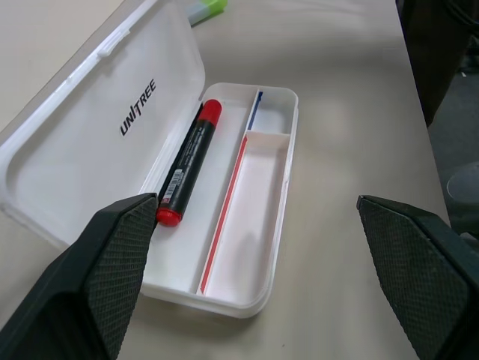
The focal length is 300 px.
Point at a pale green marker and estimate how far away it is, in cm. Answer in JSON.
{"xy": [200, 15], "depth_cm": 36.2}
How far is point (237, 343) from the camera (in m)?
0.153
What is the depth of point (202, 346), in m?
0.153
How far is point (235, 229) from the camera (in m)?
0.191
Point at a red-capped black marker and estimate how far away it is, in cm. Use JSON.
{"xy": [174, 202], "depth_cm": 19.3}
